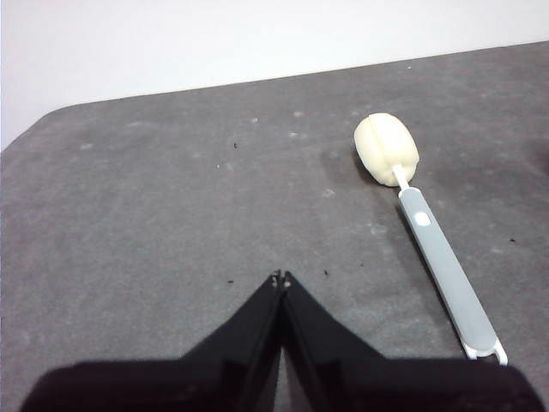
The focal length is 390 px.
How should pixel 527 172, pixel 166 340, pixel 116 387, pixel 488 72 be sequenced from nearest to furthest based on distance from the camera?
pixel 116 387 < pixel 166 340 < pixel 527 172 < pixel 488 72

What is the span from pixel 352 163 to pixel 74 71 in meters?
0.535

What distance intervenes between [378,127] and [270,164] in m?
0.130

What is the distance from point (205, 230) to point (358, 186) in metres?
0.156

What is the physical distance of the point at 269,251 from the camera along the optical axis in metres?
0.320

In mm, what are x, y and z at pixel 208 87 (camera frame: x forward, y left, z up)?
(718, 132, 219)

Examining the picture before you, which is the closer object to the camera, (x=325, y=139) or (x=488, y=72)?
(x=325, y=139)

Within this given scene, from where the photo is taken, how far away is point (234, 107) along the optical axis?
0.620 meters

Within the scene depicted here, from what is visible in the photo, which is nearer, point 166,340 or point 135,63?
point 166,340

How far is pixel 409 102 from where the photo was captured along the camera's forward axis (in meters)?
0.558

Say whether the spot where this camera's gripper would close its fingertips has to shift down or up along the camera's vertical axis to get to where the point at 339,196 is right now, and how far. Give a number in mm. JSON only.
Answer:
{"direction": "up", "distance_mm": 37}

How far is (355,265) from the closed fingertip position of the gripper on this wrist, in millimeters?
173

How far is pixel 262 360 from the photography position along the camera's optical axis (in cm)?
9.2

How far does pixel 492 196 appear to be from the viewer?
1.152 feet

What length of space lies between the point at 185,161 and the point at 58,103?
1.262 ft

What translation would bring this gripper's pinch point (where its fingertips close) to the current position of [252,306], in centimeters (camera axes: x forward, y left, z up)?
(-3.0, 0.7, 0.0)

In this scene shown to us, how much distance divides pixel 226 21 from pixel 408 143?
0.436 meters

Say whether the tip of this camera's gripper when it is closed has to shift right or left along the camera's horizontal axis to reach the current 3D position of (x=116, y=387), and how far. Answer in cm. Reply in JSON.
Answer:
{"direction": "left", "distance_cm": 2.2}

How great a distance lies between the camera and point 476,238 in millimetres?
308

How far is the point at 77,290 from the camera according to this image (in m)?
0.306

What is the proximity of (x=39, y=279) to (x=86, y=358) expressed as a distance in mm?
107

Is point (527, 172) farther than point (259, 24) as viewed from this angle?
No

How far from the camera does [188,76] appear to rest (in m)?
0.701

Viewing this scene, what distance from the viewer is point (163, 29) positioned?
65.4 centimetres

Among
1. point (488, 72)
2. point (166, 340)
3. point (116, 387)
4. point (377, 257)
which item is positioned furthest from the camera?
point (488, 72)

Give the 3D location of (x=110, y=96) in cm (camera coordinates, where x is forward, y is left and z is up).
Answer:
(70.7, 30.8, 19.9)

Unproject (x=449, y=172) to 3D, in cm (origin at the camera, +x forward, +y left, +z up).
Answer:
(39.1, -16.8, 3.4)
